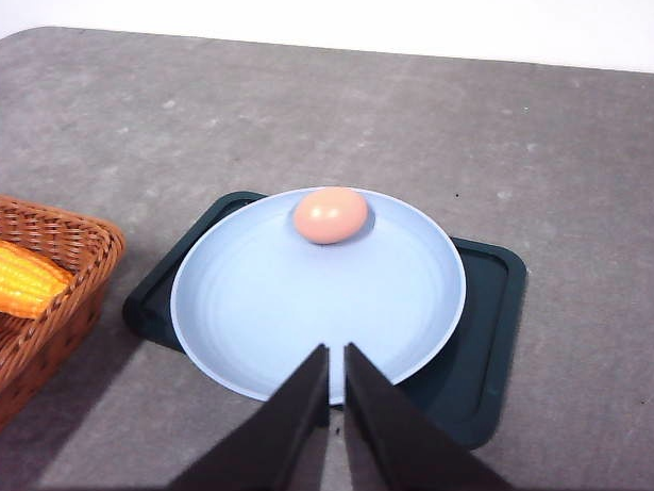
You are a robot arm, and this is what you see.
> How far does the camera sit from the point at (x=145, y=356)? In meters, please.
0.331 m
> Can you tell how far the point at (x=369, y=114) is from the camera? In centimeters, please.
54.3 cm
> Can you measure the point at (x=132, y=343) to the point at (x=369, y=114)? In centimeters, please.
34.9 cm
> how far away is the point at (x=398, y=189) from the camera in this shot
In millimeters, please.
442 mm
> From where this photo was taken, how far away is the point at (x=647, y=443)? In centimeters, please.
26.3 cm
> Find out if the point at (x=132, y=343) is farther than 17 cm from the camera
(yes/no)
yes
